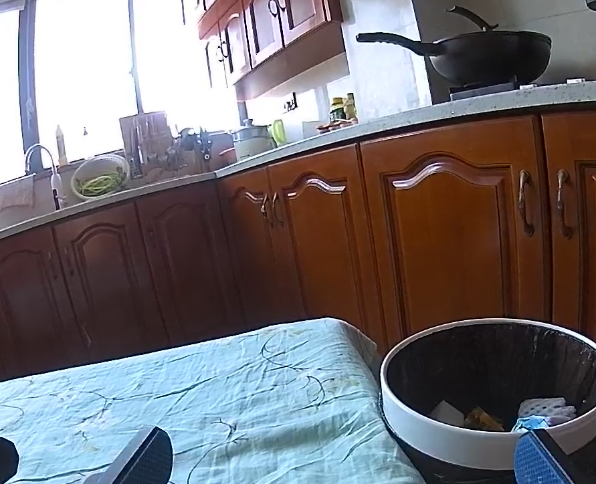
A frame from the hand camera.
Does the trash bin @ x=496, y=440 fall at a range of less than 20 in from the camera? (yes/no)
Yes
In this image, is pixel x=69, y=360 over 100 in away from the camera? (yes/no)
No
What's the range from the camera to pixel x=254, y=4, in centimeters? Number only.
169.8
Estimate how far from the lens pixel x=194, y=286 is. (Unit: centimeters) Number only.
170.6
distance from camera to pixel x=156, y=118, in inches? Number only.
77.0
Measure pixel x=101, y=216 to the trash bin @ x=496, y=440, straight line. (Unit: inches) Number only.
62.6
